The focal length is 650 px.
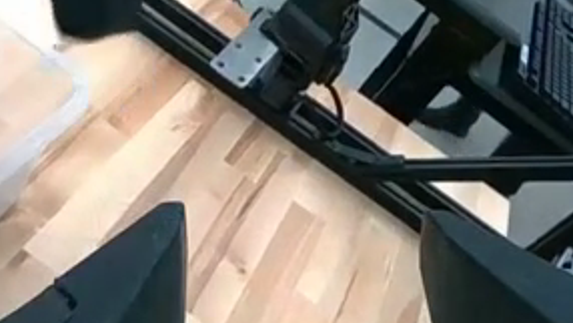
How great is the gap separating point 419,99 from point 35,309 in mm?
1112

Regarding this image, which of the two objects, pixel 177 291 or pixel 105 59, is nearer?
pixel 177 291

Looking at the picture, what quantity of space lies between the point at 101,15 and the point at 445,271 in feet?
0.83

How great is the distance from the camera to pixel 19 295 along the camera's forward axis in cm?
51.4

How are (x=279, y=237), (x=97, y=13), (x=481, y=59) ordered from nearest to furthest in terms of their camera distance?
(x=97, y=13) < (x=279, y=237) < (x=481, y=59)

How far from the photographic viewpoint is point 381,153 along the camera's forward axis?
0.86 metres

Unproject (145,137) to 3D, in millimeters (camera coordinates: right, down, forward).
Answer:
(-153, -26, 692)

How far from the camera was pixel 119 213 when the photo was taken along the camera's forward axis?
0.61m

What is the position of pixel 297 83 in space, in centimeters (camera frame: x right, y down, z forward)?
(1.2, -9.7, 80.2)

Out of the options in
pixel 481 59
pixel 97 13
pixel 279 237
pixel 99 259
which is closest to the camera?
pixel 99 259

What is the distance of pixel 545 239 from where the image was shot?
78.0 cm

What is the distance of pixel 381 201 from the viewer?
32.51 inches

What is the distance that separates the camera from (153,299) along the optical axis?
81mm

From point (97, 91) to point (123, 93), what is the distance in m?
0.03

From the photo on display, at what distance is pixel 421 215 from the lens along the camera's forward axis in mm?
833

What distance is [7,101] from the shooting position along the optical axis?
0.62m

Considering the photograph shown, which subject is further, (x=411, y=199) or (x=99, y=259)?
(x=411, y=199)

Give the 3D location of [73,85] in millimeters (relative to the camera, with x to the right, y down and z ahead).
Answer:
(-168, -60, 498)

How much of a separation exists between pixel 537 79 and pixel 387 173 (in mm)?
402

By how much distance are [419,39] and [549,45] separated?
25.7 centimetres

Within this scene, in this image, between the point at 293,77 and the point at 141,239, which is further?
the point at 293,77

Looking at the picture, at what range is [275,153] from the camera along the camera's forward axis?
787mm

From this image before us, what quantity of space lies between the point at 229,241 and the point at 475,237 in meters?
0.58
